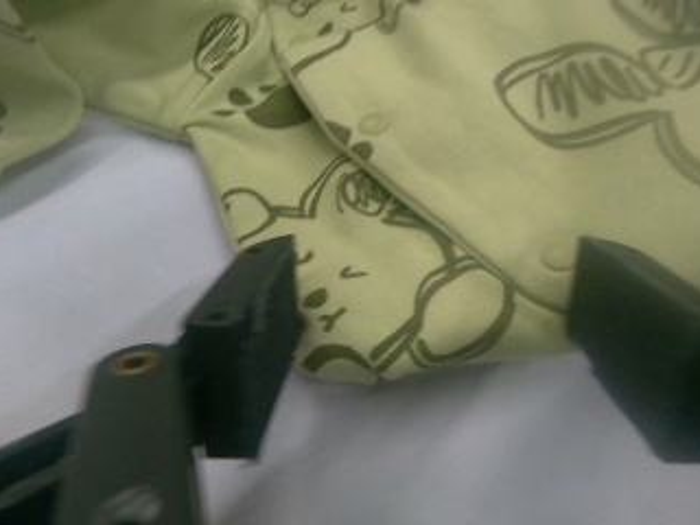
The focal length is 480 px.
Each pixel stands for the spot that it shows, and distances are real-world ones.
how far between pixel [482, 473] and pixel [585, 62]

About 10.2 centimeters

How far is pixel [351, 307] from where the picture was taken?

About 9.8 centimeters

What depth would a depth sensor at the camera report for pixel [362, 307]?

About 9.8 centimeters

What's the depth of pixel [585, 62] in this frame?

About 11.4 centimeters

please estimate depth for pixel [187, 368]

About 7.0 centimeters

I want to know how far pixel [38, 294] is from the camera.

About 12.0 centimeters

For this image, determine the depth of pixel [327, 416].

About 10.7 centimeters

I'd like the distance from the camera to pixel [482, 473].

About 10.4 centimeters

